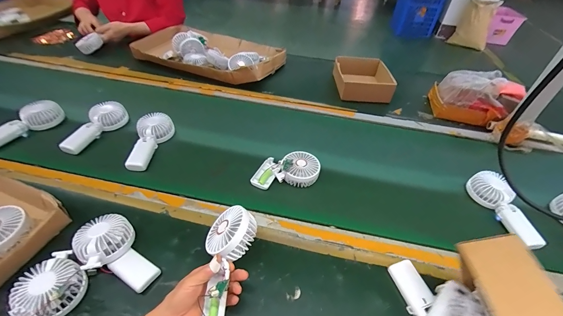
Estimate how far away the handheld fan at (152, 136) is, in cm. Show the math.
Edges: (167, 115), (125, 168)
Real span: about 16.6 cm
Span in pixels = sqrt((167 - 125)^2 + (168 - 115)^2) = 68 px
Focal length: about 270 px
Depth = focal length * real span / span in pixels = 270 * 16.6 / 68 = 65.9 cm
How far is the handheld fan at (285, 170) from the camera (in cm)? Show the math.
Edges: (251, 176), (320, 172)
Real span: about 15.9 cm
Span in pixels = sqrt((320 - 251)^2 + (176 - 172)^2) = 69 px
Depth = focal length * real span / span in pixels = 270 * 15.9 / 69 = 62.2 cm
